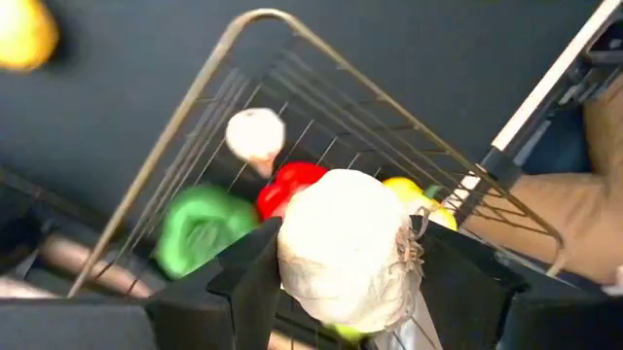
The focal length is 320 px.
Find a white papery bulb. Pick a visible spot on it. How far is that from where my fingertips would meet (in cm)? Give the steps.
Where the fingertips would meet: pixel (343, 233), depth ≈ 11.0 cm
White papery bulb: pixel (348, 252), depth ≈ 8.5 cm
Ahead = object depth - fingertip depth = 8.5 - 11.0 = -2.5 cm
Right of the fingertips ≈ -0.1 cm
Down from the fingertips ≈ 0.1 cm
Distance = sqrt(ahead^2 + right^2 + down^2) = sqrt((-2.5)^2 + (-0.1)^2 + 0.1^2) = 2.5 cm
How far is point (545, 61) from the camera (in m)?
0.324
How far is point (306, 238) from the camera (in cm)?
8.9
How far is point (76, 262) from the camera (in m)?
0.289
